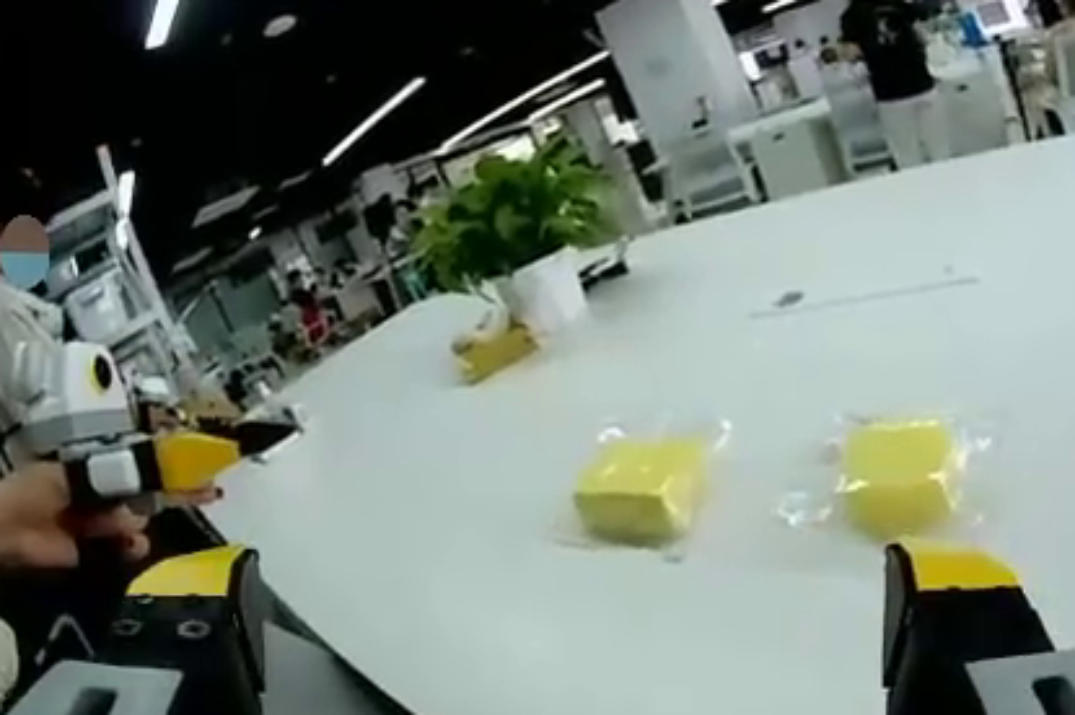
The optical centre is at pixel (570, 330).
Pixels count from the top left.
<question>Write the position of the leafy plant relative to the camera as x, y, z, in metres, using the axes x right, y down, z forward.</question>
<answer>[-0.078, -0.178, 0.898]</answer>
